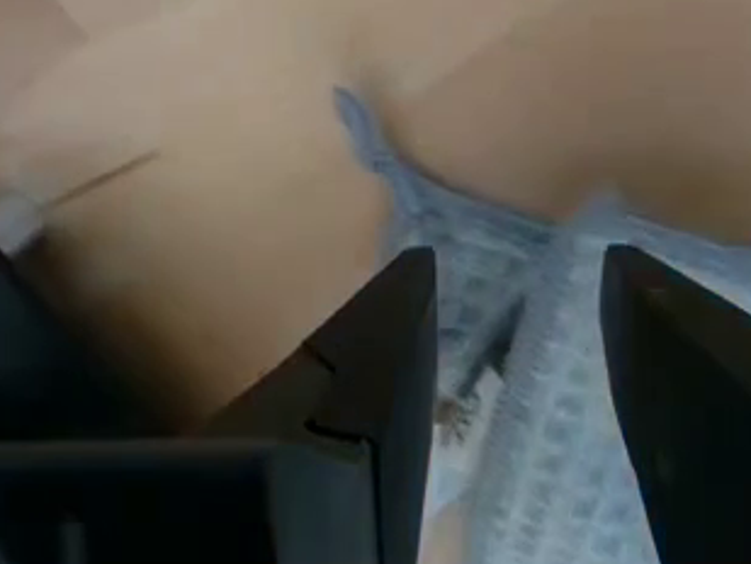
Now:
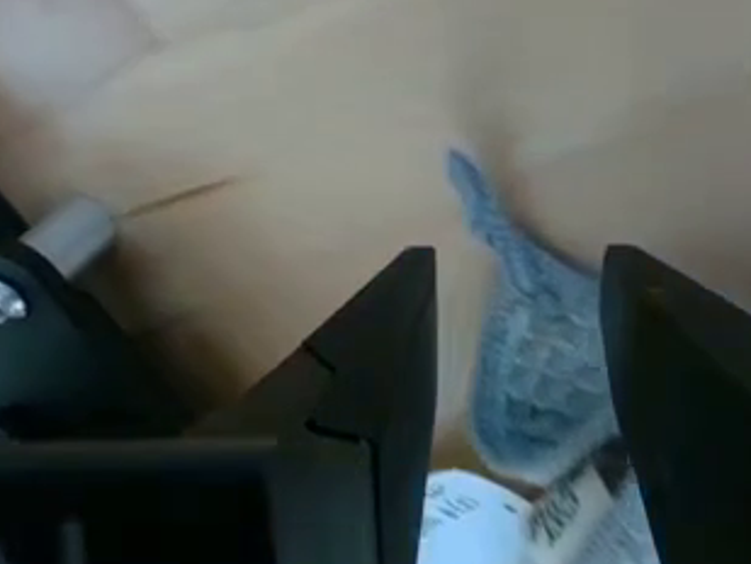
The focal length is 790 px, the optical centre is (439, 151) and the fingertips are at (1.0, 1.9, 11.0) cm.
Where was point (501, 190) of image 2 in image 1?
[383, 125]
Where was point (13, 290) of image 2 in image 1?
out of view
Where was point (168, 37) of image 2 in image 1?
[89, 31]
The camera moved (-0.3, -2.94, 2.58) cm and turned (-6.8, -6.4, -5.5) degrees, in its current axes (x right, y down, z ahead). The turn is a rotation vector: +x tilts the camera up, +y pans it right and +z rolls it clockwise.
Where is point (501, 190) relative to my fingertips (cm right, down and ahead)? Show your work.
Same point in image 1: (383, 125)
Lens distortion: small
Without the rotation = (383, 125) rotated by (6.8, 6.4, 5.5) degrees = (479, 29)
Parallax in y = 29 - 190 = -161 px
Pixels from centre = 29 - 151 = -122 px
Depth = (focal length × move down - pixels from centre × move ahead) / parallax = (790 × (-2.94) - (-122) × 2.58) / (-161) = (-2322.6 - (-314.76)) / (-161) = -2007.84 / (-161) = 12.5 cm
Right of the camera = (x - centre x) × depth / focal length = (501 - 439) × 12.5 / 790 = 1.0 cm
Down from the camera = (y - centre y) × depth / focal length = (190 - 151) × 12.5 / 790 = 0.6 cm
From the fingertips = (right, down, depth) - fingertips = (1.0, 0.6, 12.5) - (1.0, 1.9, 11.0) = (0.0, -1.3, 1.5) cm
Between the fingers? no
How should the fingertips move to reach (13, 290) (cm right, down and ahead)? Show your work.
Same point in image 1: out of view, so can't triangulate
Depth by eye ≈ 13.7 cm
Right of the camera = (x - centre x) × depth / focal length = (13 - 439) × 13.7 / 790 = -7.4 cm
Down from the camera = (y - centre y) × depth / focal length = (290 - 151) × 13.7 / 790 = 2.4 cm
From the fingertips = (right, down, depth) - fingertips = (-7.4, 2.4, 13.7) - (1.0, 1.9, 11.0) = (-8.4, 0.5, 2.7) cm
Between the fingers? no
